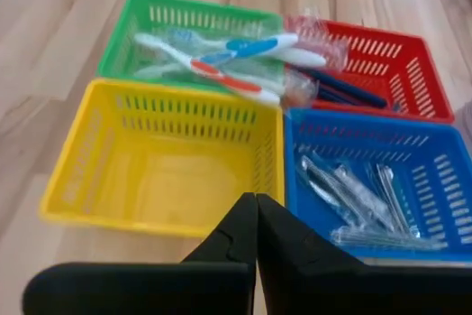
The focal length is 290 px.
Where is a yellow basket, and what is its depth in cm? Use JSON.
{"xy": [171, 148], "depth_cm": 26.8}
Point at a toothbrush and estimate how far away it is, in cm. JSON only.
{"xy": [250, 90], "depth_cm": 22.5}
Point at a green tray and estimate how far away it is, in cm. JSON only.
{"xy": [153, 12], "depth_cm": 29.5}
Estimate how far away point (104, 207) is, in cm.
23.6
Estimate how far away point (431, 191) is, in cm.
25.4
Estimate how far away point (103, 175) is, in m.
0.24
